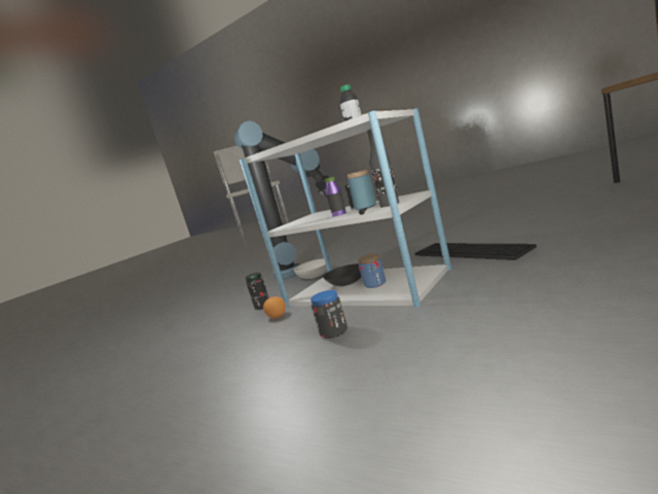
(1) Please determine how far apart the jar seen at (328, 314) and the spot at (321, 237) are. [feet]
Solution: 2.0 feet.
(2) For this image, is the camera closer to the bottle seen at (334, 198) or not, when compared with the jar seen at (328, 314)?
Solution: No.
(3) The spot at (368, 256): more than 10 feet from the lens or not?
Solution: No.
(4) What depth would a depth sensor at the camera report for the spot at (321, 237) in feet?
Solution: 5.1 feet.
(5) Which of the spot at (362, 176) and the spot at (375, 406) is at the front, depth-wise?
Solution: The spot at (375, 406).
